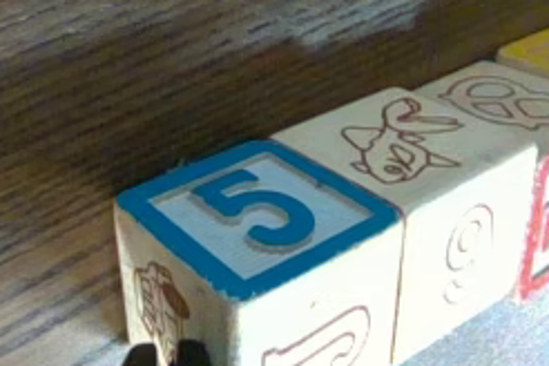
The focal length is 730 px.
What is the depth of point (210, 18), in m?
0.107
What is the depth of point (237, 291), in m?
0.086
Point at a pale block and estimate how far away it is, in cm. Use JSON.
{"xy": [442, 164], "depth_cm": 10.7}
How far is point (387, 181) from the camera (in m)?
0.104
